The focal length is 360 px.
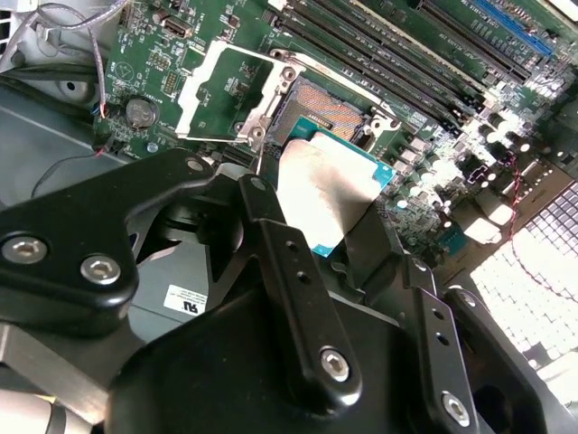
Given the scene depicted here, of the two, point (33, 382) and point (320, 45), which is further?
point (320, 45)

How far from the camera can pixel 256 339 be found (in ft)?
0.23

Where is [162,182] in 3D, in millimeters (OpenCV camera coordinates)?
(-33, -9, 93)

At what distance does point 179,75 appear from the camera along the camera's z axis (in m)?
0.24

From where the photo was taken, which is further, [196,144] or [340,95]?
[196,144]

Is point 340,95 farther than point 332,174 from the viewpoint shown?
Yes

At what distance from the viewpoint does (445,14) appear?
0.21 meters

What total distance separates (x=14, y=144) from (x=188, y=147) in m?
0.11

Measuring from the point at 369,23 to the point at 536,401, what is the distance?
0.21m

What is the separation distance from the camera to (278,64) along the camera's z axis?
0.22m

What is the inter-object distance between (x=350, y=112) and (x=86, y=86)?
7.56 inches

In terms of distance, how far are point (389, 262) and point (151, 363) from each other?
3.78 inches

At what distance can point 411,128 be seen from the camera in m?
0.26

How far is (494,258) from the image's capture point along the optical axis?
27.3cm

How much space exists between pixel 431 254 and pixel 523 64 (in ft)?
0.53

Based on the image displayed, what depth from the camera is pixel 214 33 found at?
22.4 cm

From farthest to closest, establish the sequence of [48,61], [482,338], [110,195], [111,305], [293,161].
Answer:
[48,61]
[293,161]
[482,338]
[110,195]
[111,305]

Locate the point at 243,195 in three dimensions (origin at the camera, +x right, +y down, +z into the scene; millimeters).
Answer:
(-13, -6, 106)

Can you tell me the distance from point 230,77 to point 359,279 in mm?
167

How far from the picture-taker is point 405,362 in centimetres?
8.3

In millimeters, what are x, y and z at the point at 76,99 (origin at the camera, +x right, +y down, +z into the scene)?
(-158, -86, 265)

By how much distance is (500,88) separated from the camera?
9.32 inches

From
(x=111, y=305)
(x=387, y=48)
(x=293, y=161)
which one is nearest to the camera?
(x=111, y=305)
